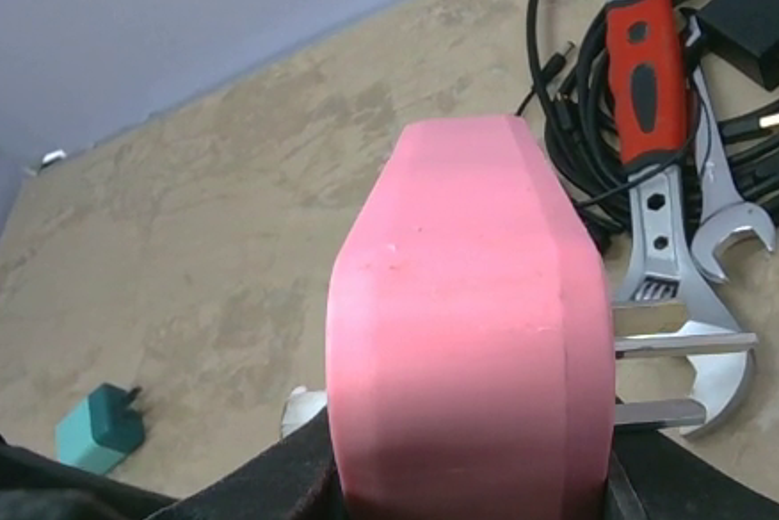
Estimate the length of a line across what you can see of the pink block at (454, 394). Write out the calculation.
Real size ≈ 3.0 cm
Edge pixels: (328, 394), (616, 394)
Size in the image = 616 - 328 = 288 px
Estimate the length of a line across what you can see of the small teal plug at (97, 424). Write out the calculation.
Real size ≈ 4.3 cm
Edge pixels: (79, 404), (127, 456)
Size in the image = √((127 - 79)² + (456 - 404)²) = 71 px
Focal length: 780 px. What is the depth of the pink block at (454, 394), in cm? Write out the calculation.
Distance = focal length · real size / size in the image = 780 · 3.0 / 288 = 8.1 cm
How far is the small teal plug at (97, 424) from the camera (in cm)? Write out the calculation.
Distance = focal length · real size / size in the image = 780 · 4.3 / 71 = 47.2 cm
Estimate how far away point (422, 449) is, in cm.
8.0
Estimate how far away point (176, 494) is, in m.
0.430
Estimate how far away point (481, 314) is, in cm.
8.0
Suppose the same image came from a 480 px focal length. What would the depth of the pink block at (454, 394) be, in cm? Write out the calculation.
Distance = focal length · real size / size in the image = 480 · 3.0 / 288 = 5.0 cm
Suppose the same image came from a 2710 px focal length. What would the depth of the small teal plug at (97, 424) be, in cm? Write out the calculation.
Distance = focal length · real size / size in the image = 2710 · 4.3 / 71 = 164.1 cm
